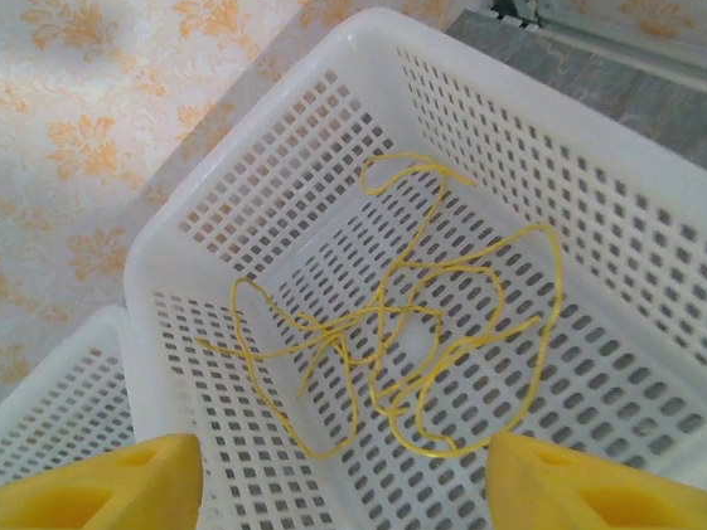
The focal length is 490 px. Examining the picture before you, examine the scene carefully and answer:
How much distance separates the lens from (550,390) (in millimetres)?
260

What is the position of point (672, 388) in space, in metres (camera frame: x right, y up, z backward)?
(0.150, -0.058, -0.232)

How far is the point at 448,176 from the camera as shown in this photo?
361 millimetres

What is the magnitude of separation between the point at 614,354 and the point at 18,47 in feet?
1.32

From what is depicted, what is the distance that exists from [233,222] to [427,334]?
17.5 centimetres

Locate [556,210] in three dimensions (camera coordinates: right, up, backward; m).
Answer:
(0.106, 0.028, -0.259)

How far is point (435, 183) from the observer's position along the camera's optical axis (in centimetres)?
36.7

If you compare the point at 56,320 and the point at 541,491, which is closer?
the point at 541,491

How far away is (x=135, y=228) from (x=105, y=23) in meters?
0.16

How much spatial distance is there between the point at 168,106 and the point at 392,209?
19.1 cm

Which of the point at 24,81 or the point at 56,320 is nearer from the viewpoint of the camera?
the point at 24,81

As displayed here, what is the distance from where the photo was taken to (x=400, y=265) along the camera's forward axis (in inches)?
13.69

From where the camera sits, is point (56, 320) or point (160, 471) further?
point (56, 320)

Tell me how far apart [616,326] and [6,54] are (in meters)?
0.40

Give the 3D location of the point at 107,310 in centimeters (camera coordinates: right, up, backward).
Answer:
(-17.7, -3.3, -34.9)

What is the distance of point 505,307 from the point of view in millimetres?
293

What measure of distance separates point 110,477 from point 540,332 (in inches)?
9.86

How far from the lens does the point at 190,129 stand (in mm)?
397

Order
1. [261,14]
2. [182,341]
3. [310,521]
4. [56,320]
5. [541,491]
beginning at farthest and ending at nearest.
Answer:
[56,320]
[261,14]
[182,341]
[310,521]
[541,491]

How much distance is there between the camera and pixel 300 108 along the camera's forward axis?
355mm

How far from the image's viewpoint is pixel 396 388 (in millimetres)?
309

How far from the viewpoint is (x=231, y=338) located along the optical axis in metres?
0.36

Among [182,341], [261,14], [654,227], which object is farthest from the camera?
[261,14]
